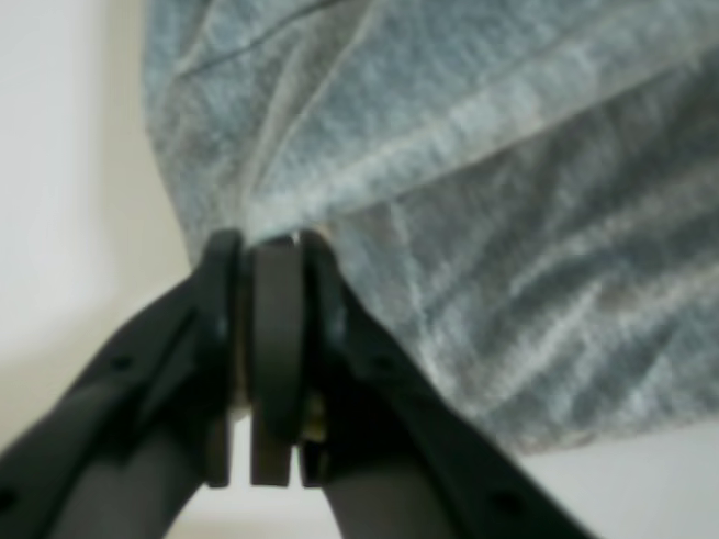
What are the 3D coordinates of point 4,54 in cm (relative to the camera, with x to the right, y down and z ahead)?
(-12.6, -7.7, 19.9)

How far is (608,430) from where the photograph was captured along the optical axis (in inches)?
6.48

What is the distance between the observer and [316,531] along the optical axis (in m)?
0.206

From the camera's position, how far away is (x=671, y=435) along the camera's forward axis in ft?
0.539

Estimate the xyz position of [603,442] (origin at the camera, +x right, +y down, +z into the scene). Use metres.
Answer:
(0.063, 0.046, 0.167)

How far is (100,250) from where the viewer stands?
8.15 inches

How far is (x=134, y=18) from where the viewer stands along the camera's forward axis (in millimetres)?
180

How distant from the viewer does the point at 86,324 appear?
219 millimetres

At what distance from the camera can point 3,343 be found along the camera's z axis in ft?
0.777

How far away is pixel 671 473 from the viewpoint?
0.166 m

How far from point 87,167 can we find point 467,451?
17.7cm

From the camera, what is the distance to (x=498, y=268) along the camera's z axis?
150 mm

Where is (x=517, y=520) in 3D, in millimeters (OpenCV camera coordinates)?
(16, 26, 63)
